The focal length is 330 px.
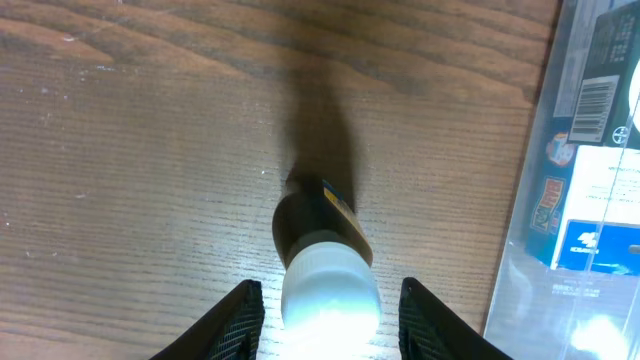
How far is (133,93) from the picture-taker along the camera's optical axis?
0.18 meters

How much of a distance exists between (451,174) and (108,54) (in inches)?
8.39

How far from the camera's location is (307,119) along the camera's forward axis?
0.19 metres

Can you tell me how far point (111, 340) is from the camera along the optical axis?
0.700 ft

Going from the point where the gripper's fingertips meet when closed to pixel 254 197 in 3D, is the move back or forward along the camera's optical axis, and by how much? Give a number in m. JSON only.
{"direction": "forward", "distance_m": 0.105}

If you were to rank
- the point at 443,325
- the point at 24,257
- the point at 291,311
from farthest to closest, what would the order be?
the point at 24,257, the point at 291,311, the point at 443,325

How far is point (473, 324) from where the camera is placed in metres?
0.22

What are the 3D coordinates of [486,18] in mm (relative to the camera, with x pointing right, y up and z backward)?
(95, 94, -186)

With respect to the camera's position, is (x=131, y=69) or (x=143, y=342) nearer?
(x=131, y=69)

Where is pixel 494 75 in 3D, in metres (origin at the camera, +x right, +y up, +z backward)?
(0.103, 0.063, -0.193)

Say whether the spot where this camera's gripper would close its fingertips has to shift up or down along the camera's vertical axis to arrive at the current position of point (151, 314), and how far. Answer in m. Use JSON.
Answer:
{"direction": "down", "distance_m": 0.054}

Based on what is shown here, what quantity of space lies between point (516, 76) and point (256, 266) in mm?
198

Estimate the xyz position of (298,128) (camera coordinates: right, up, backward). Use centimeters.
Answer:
(-1.4, 3.1, -19.3)

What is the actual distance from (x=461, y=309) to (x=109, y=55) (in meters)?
0.27

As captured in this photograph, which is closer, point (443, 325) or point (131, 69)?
point (443, 325)

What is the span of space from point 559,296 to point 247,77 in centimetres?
24.9

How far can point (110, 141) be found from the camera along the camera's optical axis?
0.623 ft

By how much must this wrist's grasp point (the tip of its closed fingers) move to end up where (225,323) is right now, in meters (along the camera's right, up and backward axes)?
(-0.020, 0.003, 0.025)

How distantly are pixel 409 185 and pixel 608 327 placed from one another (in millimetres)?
179

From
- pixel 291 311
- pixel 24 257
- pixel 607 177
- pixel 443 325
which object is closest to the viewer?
pixel 443 325

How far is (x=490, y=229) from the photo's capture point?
0.21m

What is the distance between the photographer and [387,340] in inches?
8.74

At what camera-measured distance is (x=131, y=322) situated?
8.32 inches

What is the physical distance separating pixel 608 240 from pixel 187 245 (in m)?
0.25

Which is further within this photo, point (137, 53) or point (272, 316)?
point (272, 316)

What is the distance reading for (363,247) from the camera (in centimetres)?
12.9

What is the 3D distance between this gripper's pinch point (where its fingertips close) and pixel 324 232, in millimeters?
27
